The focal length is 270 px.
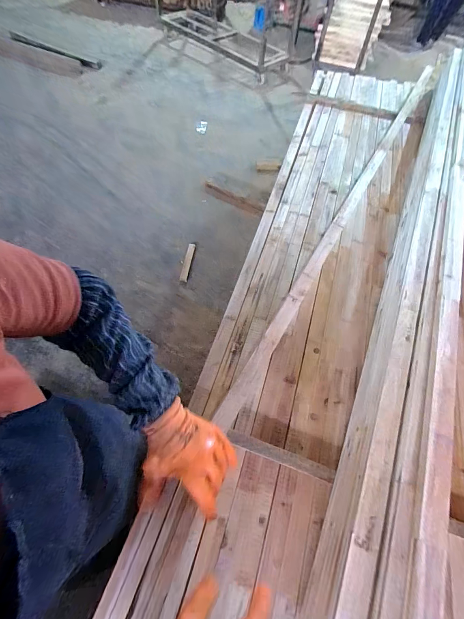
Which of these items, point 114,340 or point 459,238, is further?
point 459,238

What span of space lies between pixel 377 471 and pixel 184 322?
1158 millimetres

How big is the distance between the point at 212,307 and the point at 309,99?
49.01 inches

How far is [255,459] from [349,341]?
41.1 cm

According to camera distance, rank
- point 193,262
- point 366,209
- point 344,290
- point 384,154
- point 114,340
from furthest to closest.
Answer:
point 193,262 > point 384,154 > point 366,209 > point 344,290 > point 114,340

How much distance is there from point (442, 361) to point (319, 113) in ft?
4.563

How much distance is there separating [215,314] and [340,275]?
792 mm

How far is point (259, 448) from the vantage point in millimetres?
594

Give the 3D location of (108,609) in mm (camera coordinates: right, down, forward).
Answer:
(-161, 392, 348)

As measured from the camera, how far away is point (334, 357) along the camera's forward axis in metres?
0.732

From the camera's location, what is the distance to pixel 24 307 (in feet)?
0.804

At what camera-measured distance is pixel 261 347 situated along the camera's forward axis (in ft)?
2.126

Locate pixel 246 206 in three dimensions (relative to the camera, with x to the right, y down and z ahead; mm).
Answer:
(107, -764, 1975)

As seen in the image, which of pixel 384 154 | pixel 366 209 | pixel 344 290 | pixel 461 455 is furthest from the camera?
pixel 384 154

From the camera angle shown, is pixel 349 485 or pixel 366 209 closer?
pixel 349 485

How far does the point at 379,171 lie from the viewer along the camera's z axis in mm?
1075

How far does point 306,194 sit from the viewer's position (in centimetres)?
105.1

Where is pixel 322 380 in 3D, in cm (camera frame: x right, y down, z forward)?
(23.8, 18.7, 69.8)

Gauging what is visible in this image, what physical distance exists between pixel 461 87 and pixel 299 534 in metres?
1.819

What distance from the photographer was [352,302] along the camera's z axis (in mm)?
832

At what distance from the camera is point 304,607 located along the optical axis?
0.467m

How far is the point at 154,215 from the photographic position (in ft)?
6.344

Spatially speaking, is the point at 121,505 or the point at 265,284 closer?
the point at 121,505
